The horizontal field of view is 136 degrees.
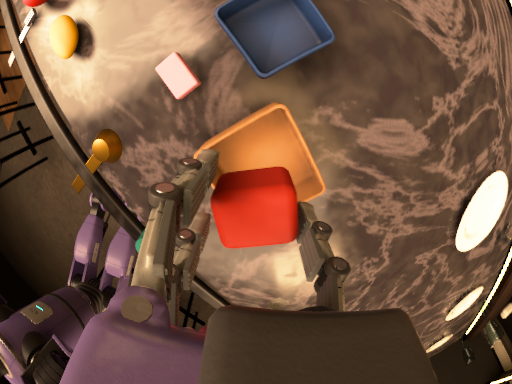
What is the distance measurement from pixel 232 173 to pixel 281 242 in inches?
2.36

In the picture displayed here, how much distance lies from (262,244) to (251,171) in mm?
52

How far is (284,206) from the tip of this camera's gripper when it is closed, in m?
0.033

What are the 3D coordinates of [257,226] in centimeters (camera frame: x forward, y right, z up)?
(13.3, 0.1, -2.2)

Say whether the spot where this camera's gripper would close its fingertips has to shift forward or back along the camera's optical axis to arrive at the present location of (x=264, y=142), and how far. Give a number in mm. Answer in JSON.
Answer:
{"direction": "forward", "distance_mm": 125}

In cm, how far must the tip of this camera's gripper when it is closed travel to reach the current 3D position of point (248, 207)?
2.8

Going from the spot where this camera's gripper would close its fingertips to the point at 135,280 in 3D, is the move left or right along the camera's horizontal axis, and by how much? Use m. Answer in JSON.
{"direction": "left", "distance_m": 0.033}

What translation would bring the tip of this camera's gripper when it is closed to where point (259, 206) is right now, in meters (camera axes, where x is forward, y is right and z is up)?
(-0.026, 0.003, 0.009)

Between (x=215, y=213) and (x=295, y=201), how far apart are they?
5.0 cm

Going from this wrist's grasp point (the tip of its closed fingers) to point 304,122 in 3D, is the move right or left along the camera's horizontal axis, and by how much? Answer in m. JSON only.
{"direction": "right", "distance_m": 0.065}

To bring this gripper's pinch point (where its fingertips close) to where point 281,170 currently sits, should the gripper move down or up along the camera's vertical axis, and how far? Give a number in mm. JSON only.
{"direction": "up", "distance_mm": 33}

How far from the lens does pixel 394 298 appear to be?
46.6 cm

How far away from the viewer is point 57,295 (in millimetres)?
432

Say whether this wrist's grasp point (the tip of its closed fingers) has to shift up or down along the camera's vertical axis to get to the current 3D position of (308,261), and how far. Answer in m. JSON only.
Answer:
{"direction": "down", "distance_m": 0.024}

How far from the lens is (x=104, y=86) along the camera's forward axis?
0.237 metres

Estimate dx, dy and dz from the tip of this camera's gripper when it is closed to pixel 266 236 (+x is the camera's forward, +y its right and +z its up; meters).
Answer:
(-0.016, 0.008, -0.011)

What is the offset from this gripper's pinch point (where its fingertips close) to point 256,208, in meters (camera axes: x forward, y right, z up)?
(-0.026, 0.002, 0.008)

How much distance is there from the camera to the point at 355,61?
0.746ft

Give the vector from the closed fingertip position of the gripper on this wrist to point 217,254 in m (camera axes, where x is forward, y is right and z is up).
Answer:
(0.221, -0.068, -0.095)

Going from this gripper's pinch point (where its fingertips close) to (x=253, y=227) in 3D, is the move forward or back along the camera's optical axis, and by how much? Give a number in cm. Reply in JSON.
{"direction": "back", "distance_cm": 1.9}
